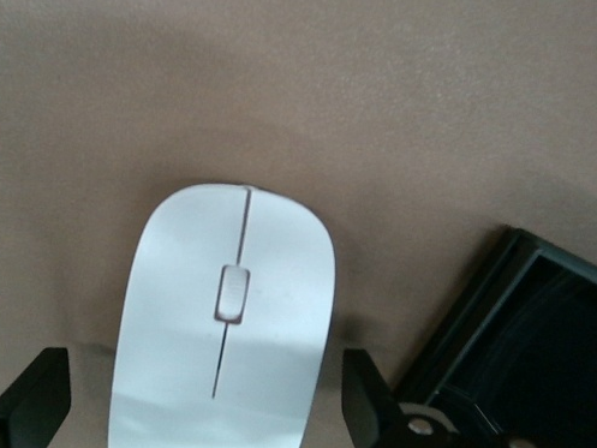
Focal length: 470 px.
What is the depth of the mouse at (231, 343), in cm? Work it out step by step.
Physical size ≈ 5.5 cm
Opposite edges: (120, 324), (321, 359)
Size in the image = √((321 − 120)² + (359 − 324)²) = 204 px
Distance from the camera = focal length × physical size ÷ size in the image = 470 × 5.5 ÷ 204 = 12.7 cm
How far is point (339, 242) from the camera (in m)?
0.139
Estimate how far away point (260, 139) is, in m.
0.132
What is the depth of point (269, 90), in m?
0.129
